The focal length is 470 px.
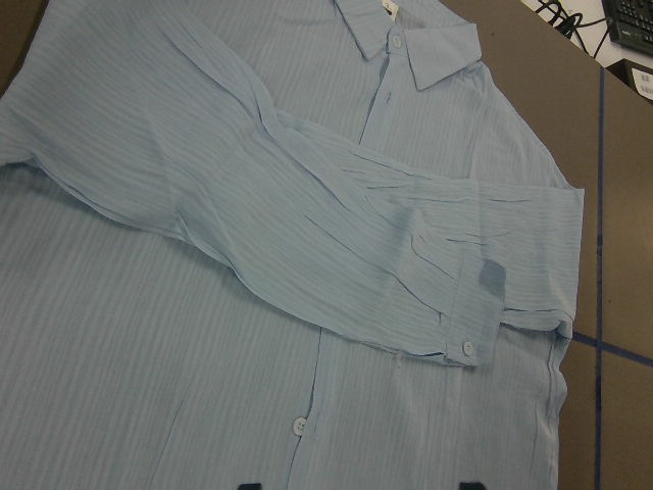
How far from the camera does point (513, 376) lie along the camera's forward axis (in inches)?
18.55

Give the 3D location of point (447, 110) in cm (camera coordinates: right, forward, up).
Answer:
(12.6, 49.9, 14.4)

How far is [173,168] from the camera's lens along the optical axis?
0.334m

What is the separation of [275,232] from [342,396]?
5.47 inches

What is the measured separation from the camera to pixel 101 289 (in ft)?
0.987

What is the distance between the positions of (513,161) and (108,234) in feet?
1.411

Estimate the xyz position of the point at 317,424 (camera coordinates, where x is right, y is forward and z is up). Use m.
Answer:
(-0.007, 0.358, -0.133)

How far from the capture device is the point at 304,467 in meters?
0.347

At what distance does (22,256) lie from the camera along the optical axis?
0.926 feet

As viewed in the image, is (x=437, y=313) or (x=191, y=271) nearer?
(x=191, y=271)

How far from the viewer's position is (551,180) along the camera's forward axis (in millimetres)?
565

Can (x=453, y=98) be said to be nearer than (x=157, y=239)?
No

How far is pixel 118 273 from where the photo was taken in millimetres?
308

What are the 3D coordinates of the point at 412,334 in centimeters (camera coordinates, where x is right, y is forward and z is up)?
(7.5, 41.6, -7.6)

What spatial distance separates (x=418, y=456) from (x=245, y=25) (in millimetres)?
388

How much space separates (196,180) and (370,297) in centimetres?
16.8

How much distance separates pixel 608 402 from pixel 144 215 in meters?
0.539

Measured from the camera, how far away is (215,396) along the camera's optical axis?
1.065 feet

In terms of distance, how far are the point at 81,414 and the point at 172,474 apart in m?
0.069

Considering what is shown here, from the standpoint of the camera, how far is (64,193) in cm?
30.0

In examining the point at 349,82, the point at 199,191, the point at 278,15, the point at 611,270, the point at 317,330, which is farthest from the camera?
the point at 611,270

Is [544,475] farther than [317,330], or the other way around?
[544,475]

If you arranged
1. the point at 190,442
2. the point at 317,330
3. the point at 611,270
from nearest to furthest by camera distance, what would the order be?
the point at 190,442
the point at 317,330
the point at 611,270
